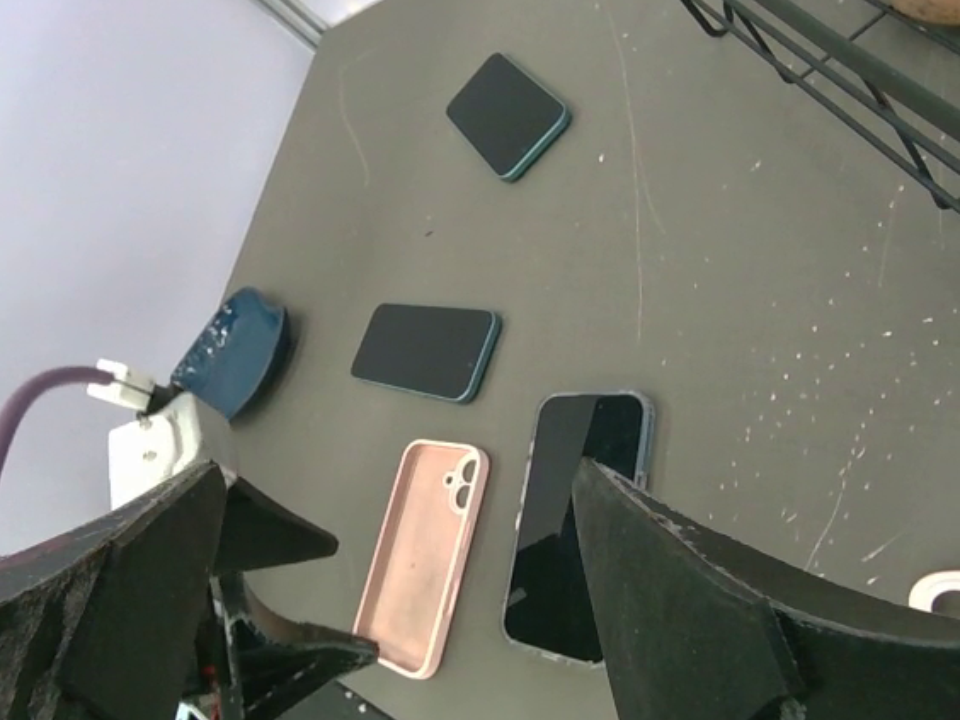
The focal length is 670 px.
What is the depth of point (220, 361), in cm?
73.3
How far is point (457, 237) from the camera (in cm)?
54.7
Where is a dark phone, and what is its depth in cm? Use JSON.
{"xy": [603, 428], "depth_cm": 38.1}
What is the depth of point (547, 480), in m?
0.395
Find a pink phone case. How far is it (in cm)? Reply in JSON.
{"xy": [412, 581], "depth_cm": 45.4}
